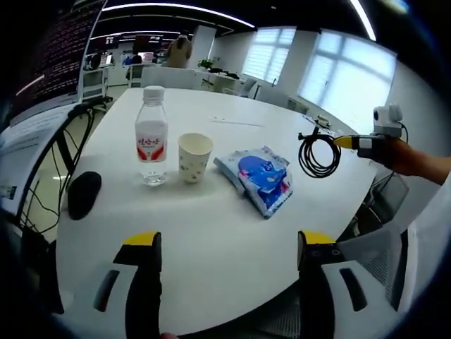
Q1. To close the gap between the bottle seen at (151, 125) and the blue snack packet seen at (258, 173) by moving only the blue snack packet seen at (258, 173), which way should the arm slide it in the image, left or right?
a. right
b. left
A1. b. left

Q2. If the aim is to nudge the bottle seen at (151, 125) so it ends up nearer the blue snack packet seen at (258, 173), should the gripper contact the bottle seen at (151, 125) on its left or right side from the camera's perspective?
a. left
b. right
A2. a. left

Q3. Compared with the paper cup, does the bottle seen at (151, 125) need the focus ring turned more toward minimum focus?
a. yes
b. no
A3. a. yes

